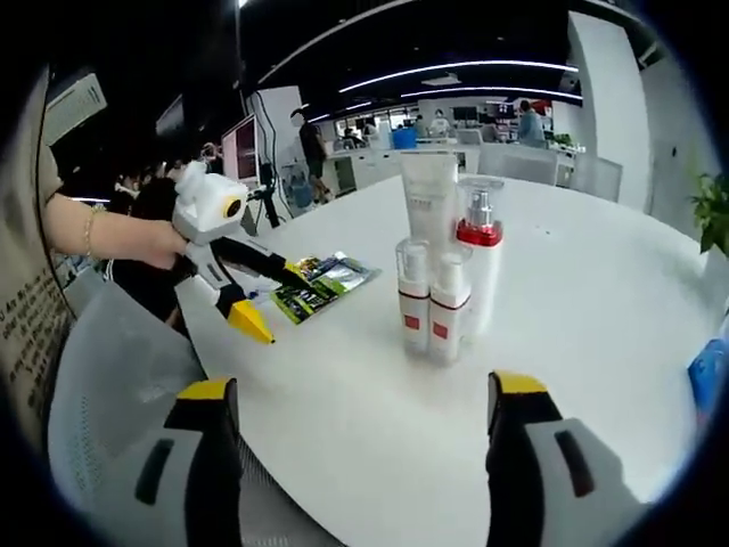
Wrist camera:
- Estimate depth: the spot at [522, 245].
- Approximately 378 mm.
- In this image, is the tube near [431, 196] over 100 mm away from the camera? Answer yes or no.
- Yes.
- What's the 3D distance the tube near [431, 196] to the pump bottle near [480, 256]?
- Approximately 66 mm.
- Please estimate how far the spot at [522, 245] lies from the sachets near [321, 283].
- Approximately 373 mm.
